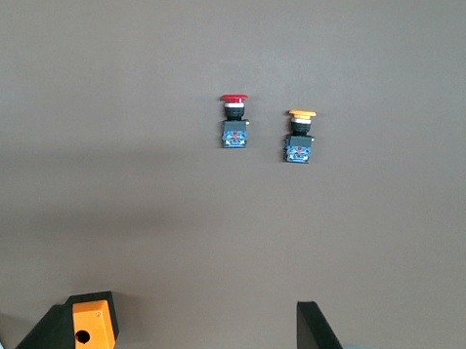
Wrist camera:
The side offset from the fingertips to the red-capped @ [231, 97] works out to 44 mm to the right.
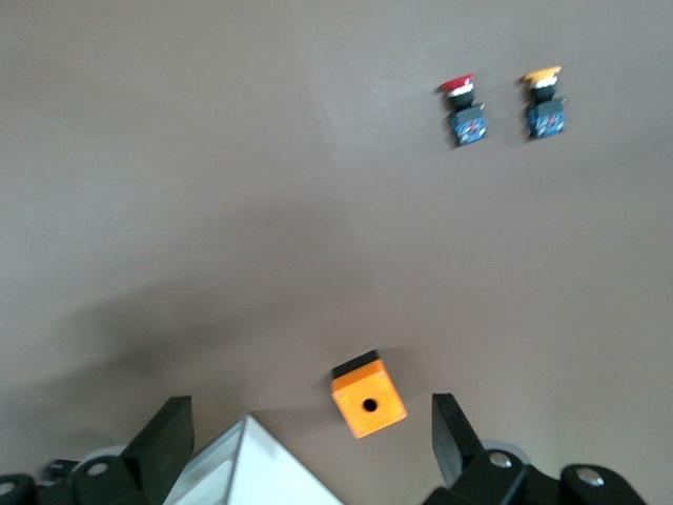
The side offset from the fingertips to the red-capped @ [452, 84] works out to 149 mm to the right.
